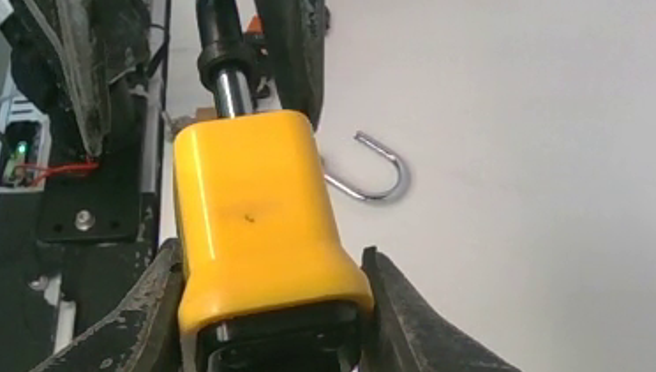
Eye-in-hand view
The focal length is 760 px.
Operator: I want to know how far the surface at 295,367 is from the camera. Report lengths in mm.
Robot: 109 mm
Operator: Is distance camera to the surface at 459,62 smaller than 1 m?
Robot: yes
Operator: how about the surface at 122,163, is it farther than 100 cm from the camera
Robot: no
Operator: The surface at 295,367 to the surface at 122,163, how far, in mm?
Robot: 476 mm
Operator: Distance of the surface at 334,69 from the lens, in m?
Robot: 0.634 m
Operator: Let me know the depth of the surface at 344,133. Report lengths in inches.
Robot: 23.4 in
